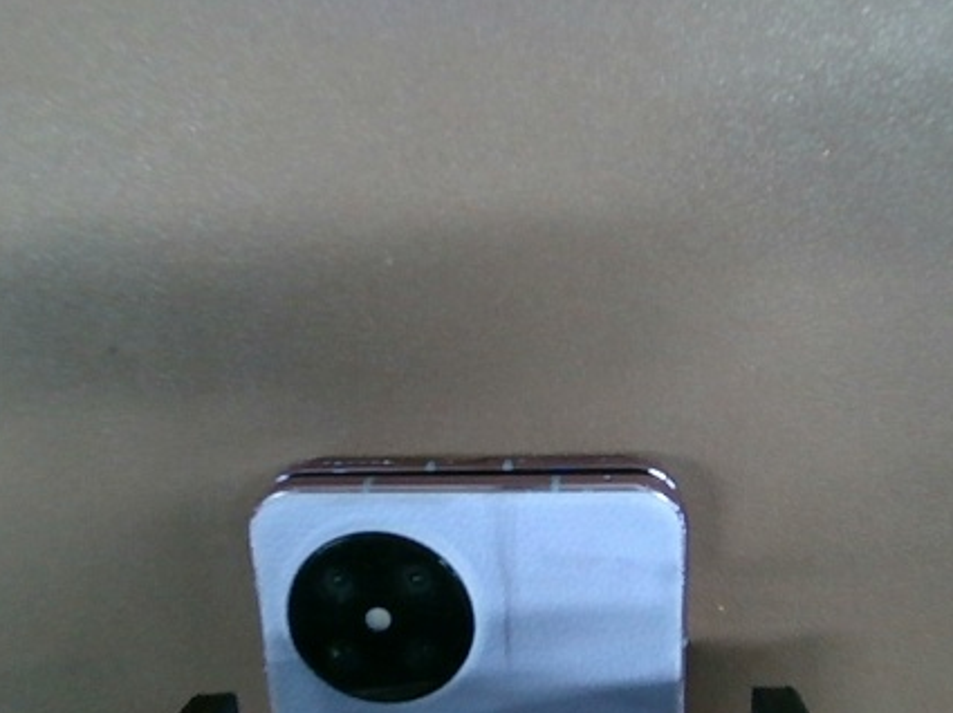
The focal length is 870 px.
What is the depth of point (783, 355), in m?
0.146
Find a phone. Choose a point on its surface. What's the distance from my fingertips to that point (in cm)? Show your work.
Where the fingertips would meet: pixel (498, 705), depth ≈ 16.4 cm
Phone: pixel (472, 615), depth ≈ 13.8 cm
Forward = object depth - fingertip depth = 13.8 - 16.4 = -2.6 cm
Right of the fingertips ≈ -0.2 cm
Down from the fingertips ≈ -2.4 cm
Straight-line distance = sqrt(forward^2 + right^2 + down^2) = sqrt((-2.6)^2 + (-0.2)^2 + (-2.4)^2) = 3.5 cm
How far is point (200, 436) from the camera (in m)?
0.154
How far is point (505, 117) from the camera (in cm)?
13.9
